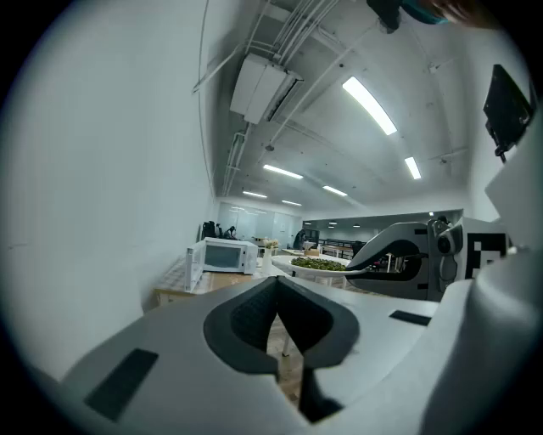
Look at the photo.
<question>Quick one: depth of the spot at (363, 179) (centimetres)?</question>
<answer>Roughly 414.8 centimetres.</answer>
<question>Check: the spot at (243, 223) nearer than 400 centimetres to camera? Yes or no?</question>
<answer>No.</answer>
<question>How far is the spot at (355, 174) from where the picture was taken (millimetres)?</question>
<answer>Roughly 3975 millimetres.</answer>
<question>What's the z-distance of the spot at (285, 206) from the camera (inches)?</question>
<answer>Roughly 234.9 inches.</answer>
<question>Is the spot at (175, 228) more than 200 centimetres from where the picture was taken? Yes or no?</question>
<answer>No.</answer>
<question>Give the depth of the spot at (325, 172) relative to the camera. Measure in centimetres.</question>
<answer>Roughly 432.6 centimetres.</answer>
